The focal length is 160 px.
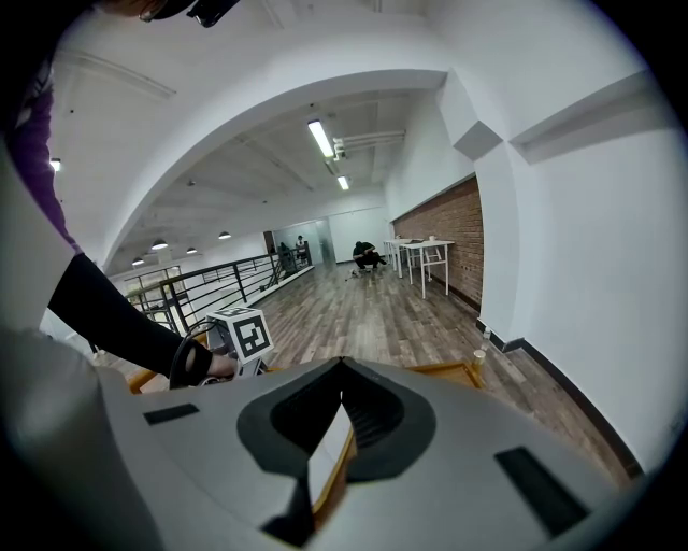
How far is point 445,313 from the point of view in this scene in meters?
1.621

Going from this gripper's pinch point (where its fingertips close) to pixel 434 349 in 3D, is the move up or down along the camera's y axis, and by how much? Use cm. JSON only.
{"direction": "down", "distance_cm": 52.8}

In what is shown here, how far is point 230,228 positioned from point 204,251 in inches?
50.06

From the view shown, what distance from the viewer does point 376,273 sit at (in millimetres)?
3946

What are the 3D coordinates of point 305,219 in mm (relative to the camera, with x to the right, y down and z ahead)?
(-1155, -1878, 4914)

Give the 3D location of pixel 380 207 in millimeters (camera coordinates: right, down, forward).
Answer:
(1238, -2329, 4998)

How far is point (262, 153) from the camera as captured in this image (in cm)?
261.4

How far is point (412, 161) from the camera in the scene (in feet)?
7.644

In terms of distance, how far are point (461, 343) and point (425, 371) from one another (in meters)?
1.209

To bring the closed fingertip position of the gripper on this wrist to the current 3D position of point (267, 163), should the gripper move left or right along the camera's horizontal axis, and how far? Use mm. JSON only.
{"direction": "left", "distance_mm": 1699}

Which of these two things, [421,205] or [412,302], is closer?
[412,302]

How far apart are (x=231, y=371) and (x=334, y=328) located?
1.701 metres

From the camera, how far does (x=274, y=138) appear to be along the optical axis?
2334mm

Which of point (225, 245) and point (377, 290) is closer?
point (377, 290)

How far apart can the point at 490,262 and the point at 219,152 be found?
423.9 centimetres

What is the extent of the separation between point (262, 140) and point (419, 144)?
8.924 feet

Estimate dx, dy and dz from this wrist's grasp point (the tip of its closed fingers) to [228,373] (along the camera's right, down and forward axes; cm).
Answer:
(-14.8, 7.7, 6.9)

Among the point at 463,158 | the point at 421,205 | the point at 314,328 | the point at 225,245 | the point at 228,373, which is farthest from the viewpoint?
the point at 225,245

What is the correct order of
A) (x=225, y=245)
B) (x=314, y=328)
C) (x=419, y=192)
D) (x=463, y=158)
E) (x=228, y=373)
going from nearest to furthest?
(x=228, y=373), (x=463, y=158), (x=314, y=328), (x=419, y=192), (x=225, y=245)

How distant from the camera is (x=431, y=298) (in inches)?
80.52

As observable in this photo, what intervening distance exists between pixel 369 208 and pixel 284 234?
2849 millimetres

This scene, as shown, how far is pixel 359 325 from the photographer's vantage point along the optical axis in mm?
1791

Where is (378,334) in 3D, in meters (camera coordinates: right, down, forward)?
(0.368, 0.561, 1.558)

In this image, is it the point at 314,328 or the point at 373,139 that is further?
the point at 373,139

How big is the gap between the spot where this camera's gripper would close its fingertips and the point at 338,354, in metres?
1.413

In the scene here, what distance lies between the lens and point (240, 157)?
2530 millimetres

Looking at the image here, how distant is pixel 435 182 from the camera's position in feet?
5.831
